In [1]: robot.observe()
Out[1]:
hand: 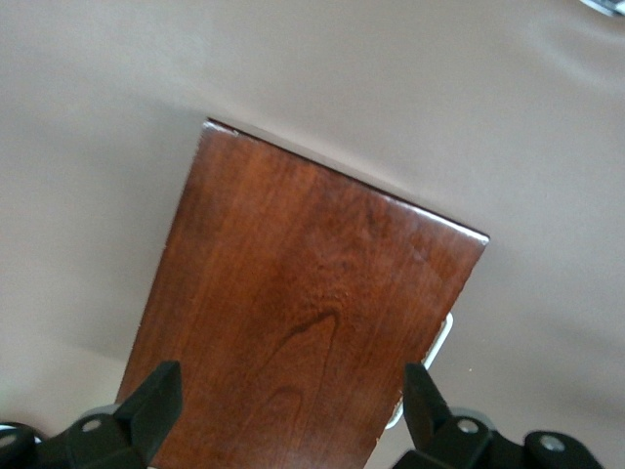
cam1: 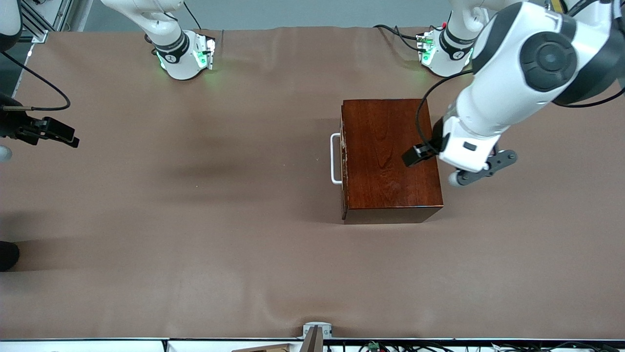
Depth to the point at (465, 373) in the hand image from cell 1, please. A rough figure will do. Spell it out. Sixty-one centimetres
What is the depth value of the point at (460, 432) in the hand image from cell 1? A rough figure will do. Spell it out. Eleven centimetres
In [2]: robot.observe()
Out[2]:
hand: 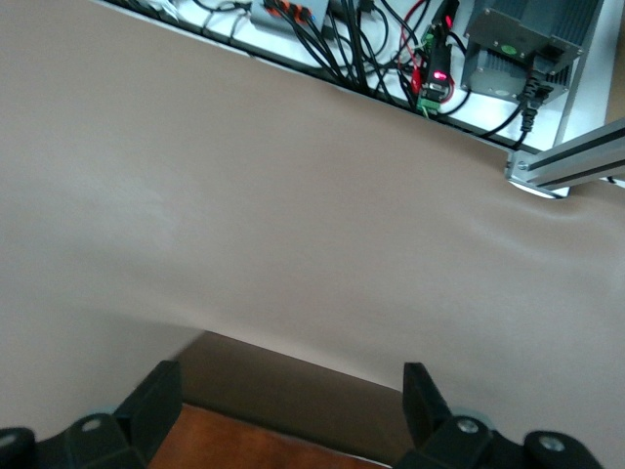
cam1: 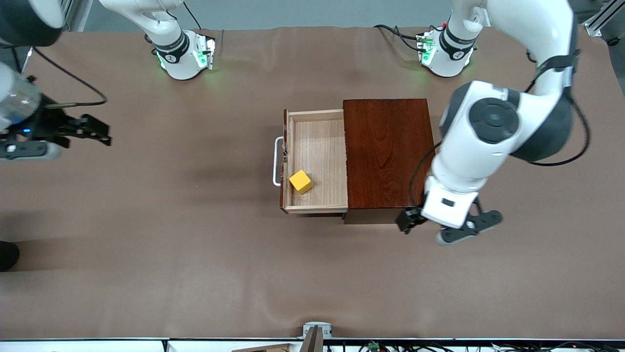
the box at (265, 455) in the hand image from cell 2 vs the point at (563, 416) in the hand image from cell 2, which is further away The point at (563, 416) in the hand image from cell 2
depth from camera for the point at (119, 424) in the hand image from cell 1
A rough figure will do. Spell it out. Ten centimetres
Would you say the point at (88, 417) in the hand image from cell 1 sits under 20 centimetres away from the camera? Yes
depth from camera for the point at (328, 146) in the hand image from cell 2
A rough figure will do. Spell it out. Fifty centimetres
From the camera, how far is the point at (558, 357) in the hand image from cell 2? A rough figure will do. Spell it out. Fifty centimetres
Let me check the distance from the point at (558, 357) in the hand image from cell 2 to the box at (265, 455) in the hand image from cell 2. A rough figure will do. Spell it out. Forty-three centimetres
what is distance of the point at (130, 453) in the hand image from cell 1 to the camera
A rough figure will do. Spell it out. Eight centimetres
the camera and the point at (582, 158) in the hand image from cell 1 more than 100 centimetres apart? No
